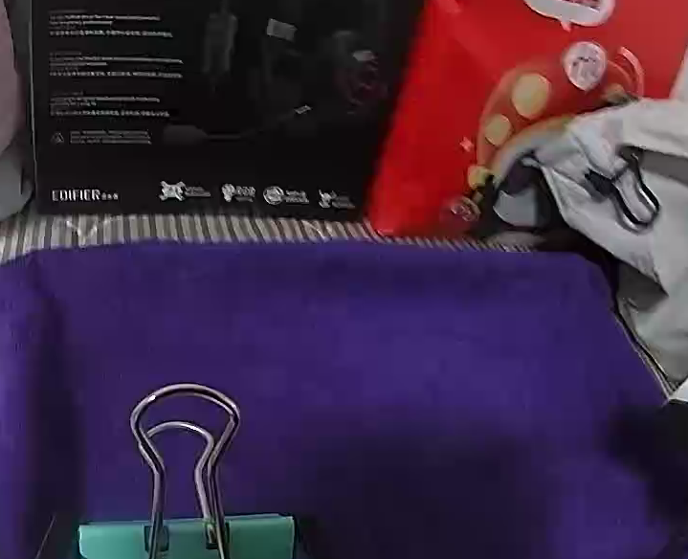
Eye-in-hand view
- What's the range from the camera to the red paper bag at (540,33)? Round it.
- 32 cm.
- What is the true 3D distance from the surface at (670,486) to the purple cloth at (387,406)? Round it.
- 17 cm.
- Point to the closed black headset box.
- (224,23)
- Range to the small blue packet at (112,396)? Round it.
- I don't see a small blue packet.
